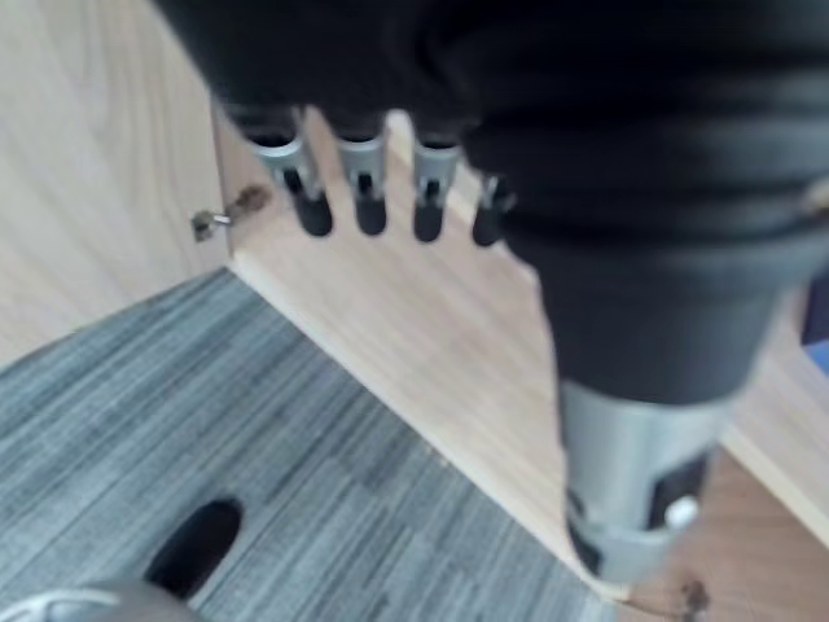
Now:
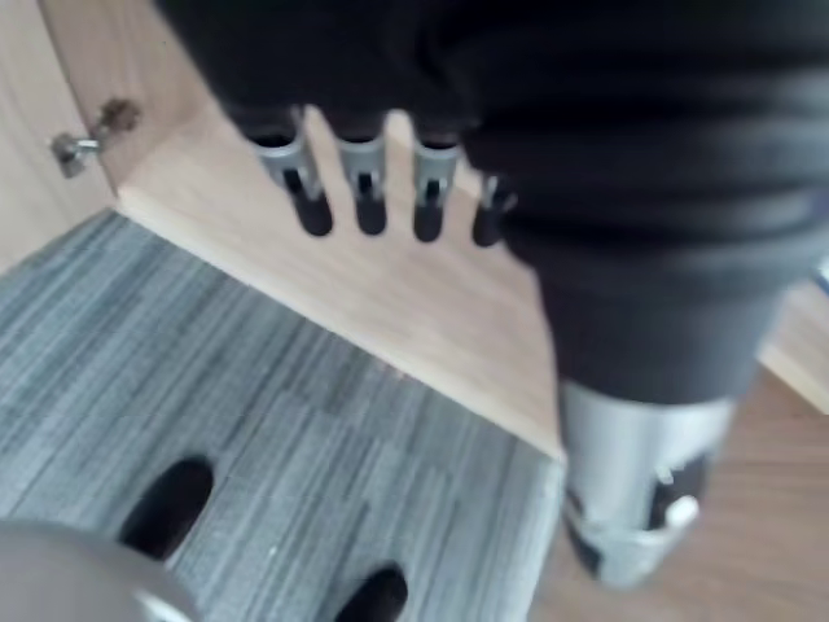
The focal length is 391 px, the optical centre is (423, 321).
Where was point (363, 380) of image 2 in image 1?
[407, 460]
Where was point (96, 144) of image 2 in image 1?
[228, 220]
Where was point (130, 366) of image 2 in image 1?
[203, 407]
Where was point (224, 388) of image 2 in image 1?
[278, 443]
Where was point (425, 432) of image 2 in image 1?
[459, 529]
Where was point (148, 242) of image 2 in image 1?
[247, 297]
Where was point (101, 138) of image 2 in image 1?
[233, 215]
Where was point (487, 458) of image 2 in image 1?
[520, 573]
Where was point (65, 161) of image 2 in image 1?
[199, 229]
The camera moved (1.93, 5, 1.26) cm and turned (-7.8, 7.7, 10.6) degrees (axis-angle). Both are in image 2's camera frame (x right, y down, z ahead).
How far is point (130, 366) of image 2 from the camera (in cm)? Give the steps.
Match in image 1: (203, 407)
Lens distortion: small
With the camera's turn undone = (203, 407) rotated by (7.8, -7.7, -10.6) degrees = (152, 404)
Disparity in y = 404 - 366 = 38 px
Pixels from centre = 404 - 321 = 83 px
Depth = (focal length * move down - pixels from centre * move ahead) / disparity = (391 * 5 - 83 * 1.26) / 38 = (1955 - 104.58) / 38 = 1850.42 / 38 = 48.7 cm
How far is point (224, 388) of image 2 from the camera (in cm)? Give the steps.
Match in image 1: (278, 443)
Lens distortion: small
With the camera's turn undone = (278, 443) rotated by (7.8, -7.7, -10.6) degrees = (243, 422)
Disparity in y = 422 - 388 = 34 px
Pixels from centre = 422 - 321 = 101 px
Depth = (focal length * move down - pixels from centre * move ahead) / disparity = (391 * 5 - 101 * 1.26) / 34 = (1955 - 127.26) / 34 = 1827.74 / 34 = 53.8 cm
